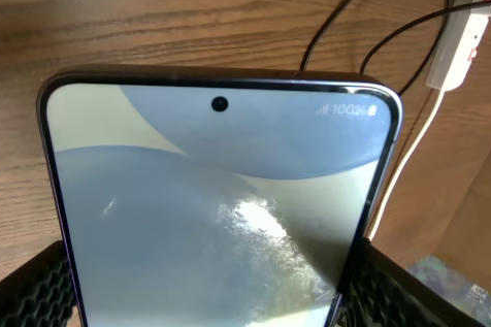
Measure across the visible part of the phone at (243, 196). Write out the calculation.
Physical size: about 7.2 cm
Endpoints: (55, 196), (373, 196)
Size in pixels = 373 - 55 = 318 px
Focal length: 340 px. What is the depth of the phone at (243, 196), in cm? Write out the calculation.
Depth = focal length * physical size / size in pixels = 340 * 7.2 / 318 = 7.7 cm
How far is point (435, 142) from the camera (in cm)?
57.8
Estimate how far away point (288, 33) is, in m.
0.299
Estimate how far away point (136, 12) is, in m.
0.223
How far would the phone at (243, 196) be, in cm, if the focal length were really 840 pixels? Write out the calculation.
Depth = focal length * physical size / size in pixels = 840 * 7.2 / 318 = 19.0 cm
